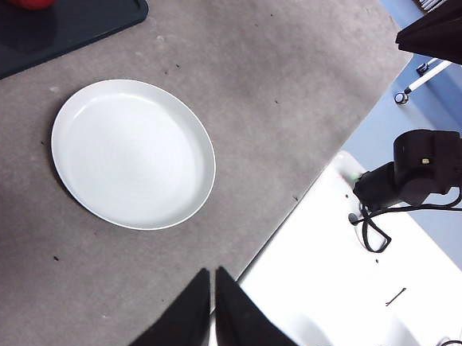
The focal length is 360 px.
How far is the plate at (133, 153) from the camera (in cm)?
39.6
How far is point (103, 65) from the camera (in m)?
0.449
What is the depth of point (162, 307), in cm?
37.7
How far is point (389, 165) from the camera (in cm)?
52.1
